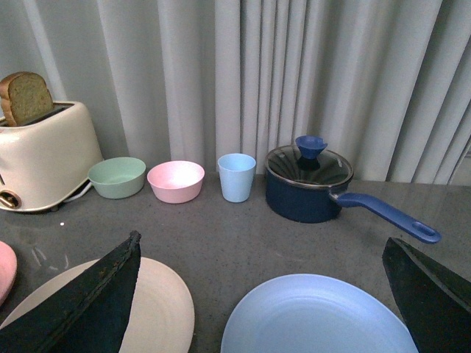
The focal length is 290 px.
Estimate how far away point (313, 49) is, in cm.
54.3
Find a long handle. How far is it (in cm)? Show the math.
Location: (390, 218)
Opposite edges: (338, 193), (440, 237)
Apparent span = √((440 - 338)² + (237 - 193)²) = 111 px
Real span ≈ 16.8 cm
Distance from the camera = focal length · real span / apparent span = 290 · 16.8 / 111 = 43.9 cm
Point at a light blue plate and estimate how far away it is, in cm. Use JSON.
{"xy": [317, 317], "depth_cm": 37.5}
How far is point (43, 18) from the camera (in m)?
0.547
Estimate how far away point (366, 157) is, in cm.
67.1
